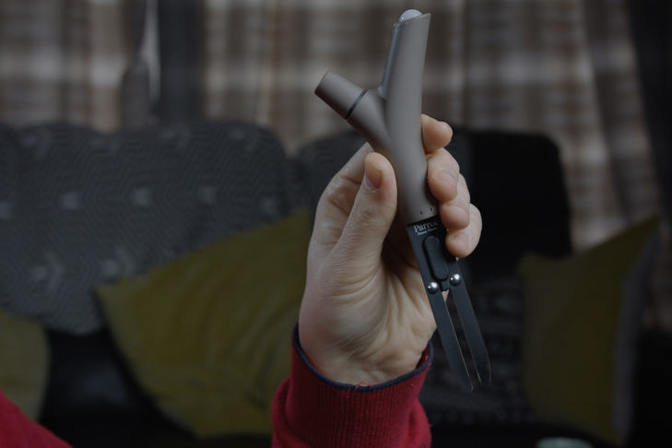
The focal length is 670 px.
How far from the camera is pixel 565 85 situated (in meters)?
1.75

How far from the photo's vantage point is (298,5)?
6.02 ft

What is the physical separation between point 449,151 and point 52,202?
1.14 metres

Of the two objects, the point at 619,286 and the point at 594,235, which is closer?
the point at 619,286

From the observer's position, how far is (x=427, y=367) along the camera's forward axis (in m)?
0.47

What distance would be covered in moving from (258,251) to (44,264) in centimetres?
40

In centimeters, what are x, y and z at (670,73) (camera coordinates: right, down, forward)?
(82, -37, 162)

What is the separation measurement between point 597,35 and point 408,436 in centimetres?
153

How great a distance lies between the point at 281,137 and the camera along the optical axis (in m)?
1.87

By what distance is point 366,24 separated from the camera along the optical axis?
1812mm

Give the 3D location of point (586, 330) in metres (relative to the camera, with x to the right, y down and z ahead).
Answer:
(0.43, 0.18, 1.14)

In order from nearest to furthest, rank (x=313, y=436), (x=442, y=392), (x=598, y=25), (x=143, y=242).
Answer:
(x=313, y=436) < (x=442, y=392) < (x=143, y=242) < (x=598, y=25)

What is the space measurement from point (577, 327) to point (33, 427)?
0.89 metres

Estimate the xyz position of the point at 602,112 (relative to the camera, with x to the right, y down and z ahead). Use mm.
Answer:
(698, -291, 1745)

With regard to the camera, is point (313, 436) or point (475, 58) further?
point (475, 58)

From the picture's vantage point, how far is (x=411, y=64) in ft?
0.95

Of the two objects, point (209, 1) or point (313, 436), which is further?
point (209, 1)

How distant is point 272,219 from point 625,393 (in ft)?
2.33

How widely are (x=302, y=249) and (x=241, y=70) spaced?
1374mm

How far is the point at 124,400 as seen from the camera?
1.26 m

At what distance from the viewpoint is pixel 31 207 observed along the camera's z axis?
1274 millimetres

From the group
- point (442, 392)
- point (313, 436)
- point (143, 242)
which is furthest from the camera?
point (143, 242)

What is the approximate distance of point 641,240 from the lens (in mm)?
1175
